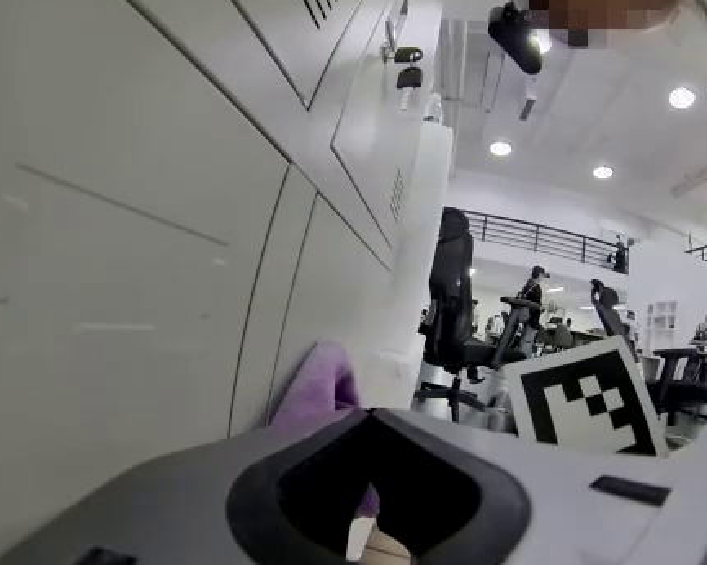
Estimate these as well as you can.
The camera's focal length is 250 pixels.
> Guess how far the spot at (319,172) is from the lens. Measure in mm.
136 millimetres
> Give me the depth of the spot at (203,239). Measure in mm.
76 millimetres
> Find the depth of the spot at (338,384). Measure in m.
0.17 metres
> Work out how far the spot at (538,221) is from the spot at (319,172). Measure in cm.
793 centimetres
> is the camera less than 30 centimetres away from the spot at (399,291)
no
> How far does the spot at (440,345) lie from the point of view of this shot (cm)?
125 centimetres
